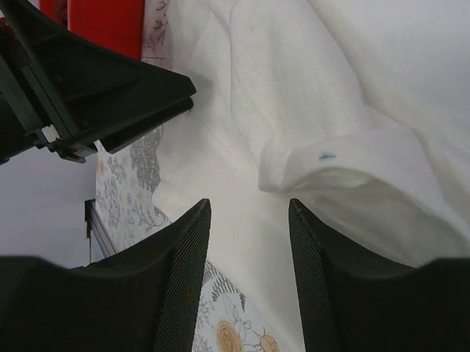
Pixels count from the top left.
Operator: Would the gripper have to move left or right to meet the white cloth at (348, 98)?
Robot: Right.
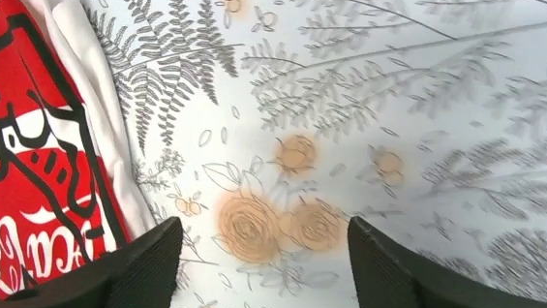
Operator: Would the gripper have to move left or right to meet the t-shirt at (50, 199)?
Robot: Left.
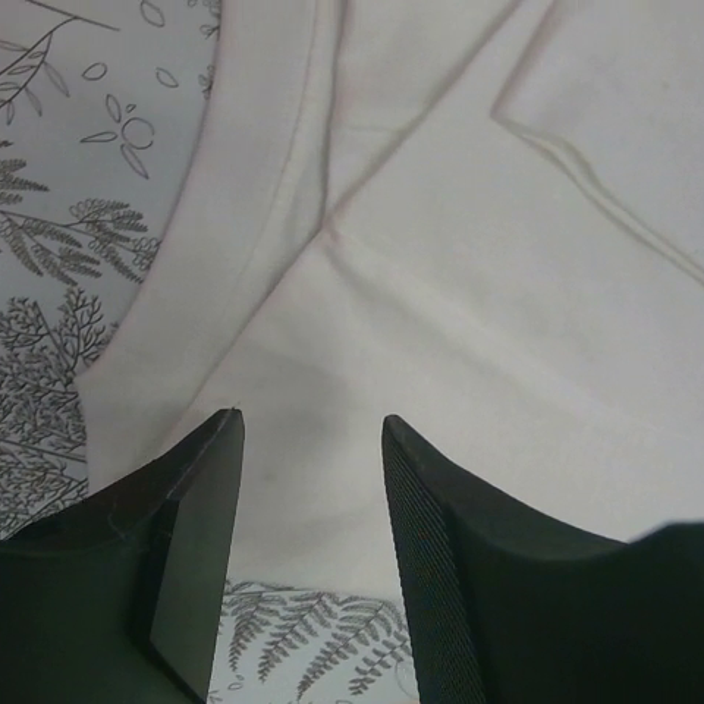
Operator: Would the gripper have to move left or right to meet the white cloth at (468, 301)?
Robot: Right.
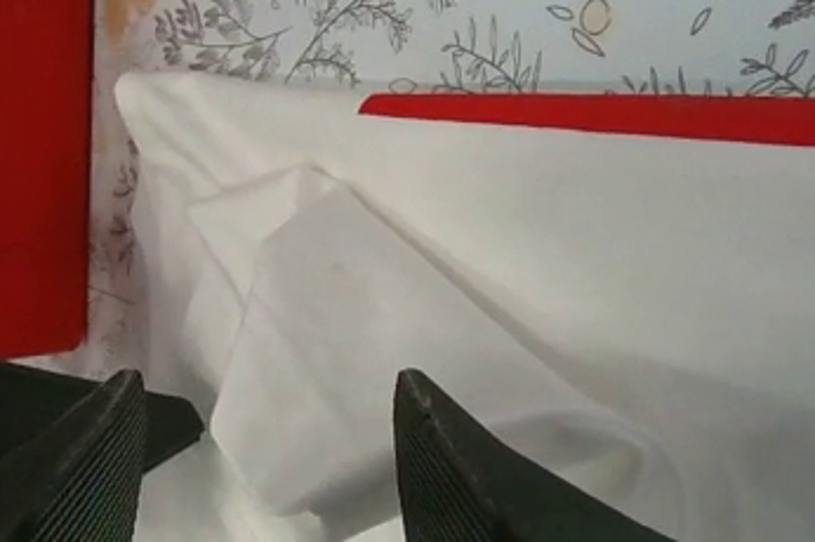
Operator: Would the gripper have to move left or right to meet the white cloth at (797, 321)?
Robot: Right.
